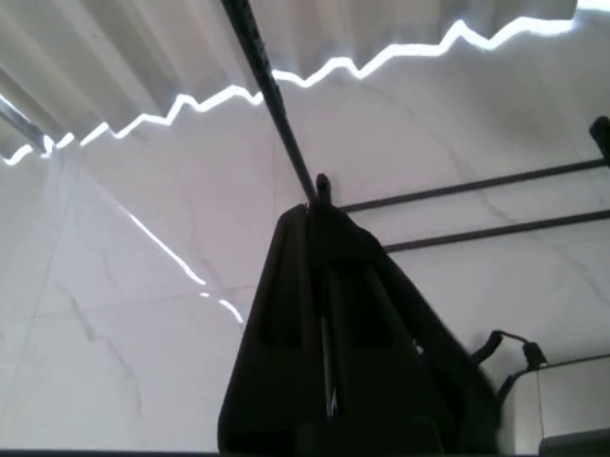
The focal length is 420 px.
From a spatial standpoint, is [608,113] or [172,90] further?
[172,90]

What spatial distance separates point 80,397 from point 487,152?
124.5 centimetres

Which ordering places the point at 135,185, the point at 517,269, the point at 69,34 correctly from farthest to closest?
1. the point at 135,185
2. the point at 69,34
3. the point at 517,269

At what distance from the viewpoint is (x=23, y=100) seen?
1.358 m

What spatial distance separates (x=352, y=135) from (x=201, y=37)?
543 millimetres

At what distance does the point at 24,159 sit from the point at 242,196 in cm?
100.3

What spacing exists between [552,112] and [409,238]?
20.47 inches

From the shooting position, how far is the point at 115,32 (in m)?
1.169

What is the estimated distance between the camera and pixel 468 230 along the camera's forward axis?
3.396 feet

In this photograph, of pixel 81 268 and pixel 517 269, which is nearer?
pixel 517 269

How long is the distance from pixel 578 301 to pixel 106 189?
53.96 inches

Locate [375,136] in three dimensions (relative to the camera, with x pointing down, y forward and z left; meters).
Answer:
(-0.268, 1.227, -0.203)

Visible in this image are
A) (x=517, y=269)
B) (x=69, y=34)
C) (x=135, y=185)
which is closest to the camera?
(x=517, y=269)

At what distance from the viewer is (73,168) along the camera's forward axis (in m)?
1.462

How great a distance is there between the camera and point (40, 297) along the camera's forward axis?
1217 mm

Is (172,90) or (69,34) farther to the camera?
(172,90)

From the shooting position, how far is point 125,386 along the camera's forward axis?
40.09 inches

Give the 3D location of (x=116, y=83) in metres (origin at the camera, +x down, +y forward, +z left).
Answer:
(-0.473, 1.295, 0.613)

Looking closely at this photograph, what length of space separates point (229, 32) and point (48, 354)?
3.474ft

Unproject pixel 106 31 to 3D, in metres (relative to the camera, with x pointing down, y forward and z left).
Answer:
(-0.575, 1.155, 0.578)

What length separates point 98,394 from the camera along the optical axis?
102.3 centimetres

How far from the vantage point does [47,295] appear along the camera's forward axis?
121.3 cm

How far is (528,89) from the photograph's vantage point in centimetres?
118.5
